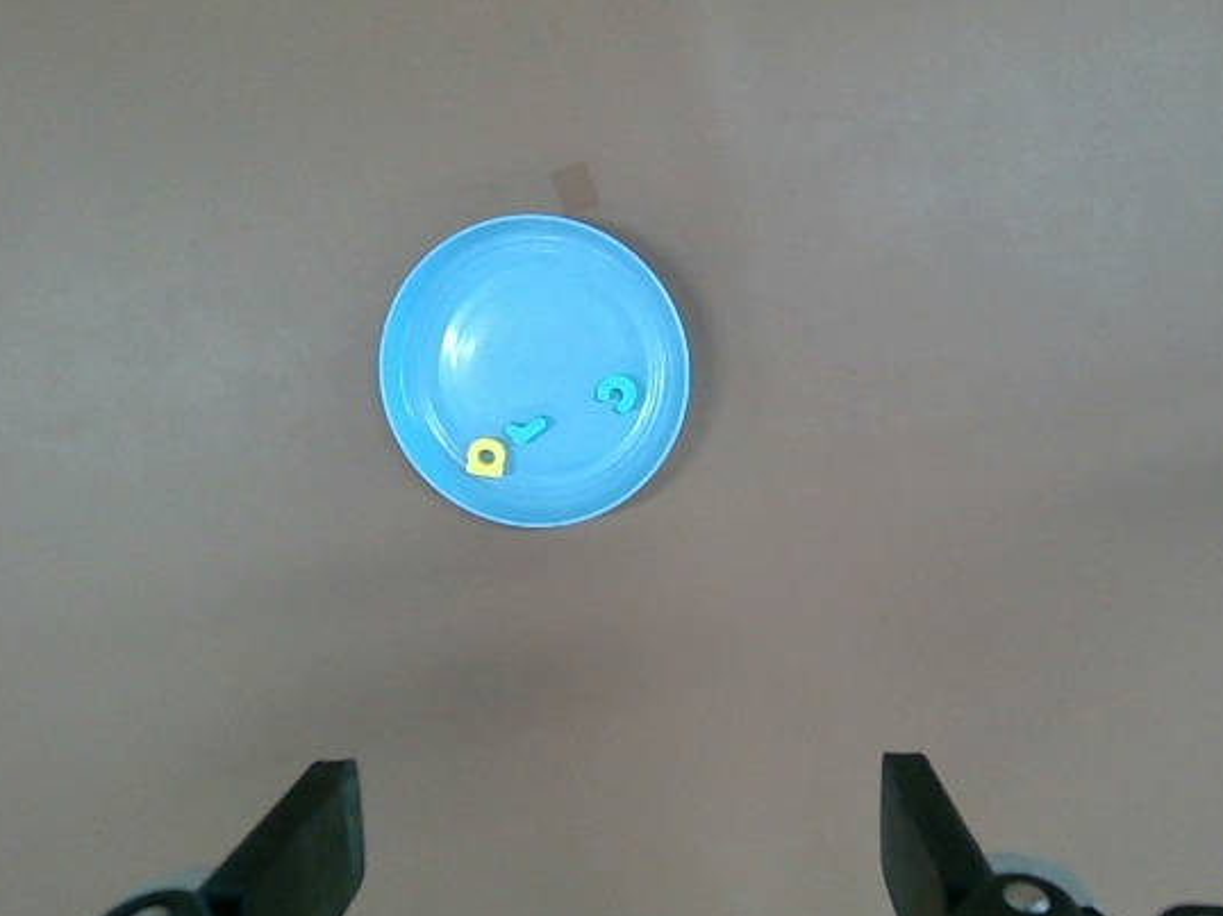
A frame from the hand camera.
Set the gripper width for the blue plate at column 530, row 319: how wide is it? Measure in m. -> 0.197 m.
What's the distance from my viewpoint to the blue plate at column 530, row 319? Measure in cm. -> 56.9 cm.
